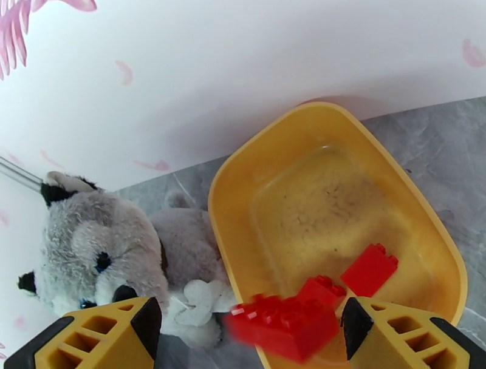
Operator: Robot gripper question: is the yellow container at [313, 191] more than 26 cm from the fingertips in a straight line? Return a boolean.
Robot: False
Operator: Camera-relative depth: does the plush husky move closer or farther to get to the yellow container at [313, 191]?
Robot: Farther
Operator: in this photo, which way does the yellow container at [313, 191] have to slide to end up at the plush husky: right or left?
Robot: Left
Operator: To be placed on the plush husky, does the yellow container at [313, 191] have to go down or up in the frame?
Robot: Down
